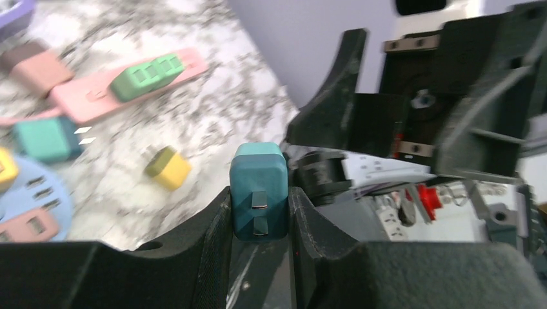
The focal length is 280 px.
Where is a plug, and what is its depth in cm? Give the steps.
Pixel: (168, 168)
Opposite edges: (155, 180), (175, 151)
Span in pixels = sqrt((175 - 155)**2 + (180 - 151)**2) = 35 px
True span ~ 4.5 cm
Depth = focal length * true span / span in pixels = 280 * 4.5 / 35 = 36.0 cm
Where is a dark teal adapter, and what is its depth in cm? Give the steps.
Pixel: (258, 173)
Opposite edges: (231, 193), (287, 190)
Span in pixels = sqrt((287 - 231)**2 + (193 - 190)**2) = 56 px
True span ~ 2.6 cm
Depth = focal length * true span / span in pixels = 280 * 2.6 / 56 = 13.0 cm
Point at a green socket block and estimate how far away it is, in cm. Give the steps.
Pixel: (137, 80)
Opposite edges: (113, 91), (159, 70)
Span in pixels = sqrt((159 - 113)**2 + (91 - 70)**2) = 51 px
True span ~ 5.7 cm
Depth = focal length * true span / span in pixels = 280 * 5.7 / 51 = 31.3 cm
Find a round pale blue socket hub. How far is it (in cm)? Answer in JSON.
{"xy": [37, 191], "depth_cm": 24.5}
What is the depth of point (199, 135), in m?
0.446
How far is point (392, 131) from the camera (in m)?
0.209
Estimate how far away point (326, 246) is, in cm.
7.2
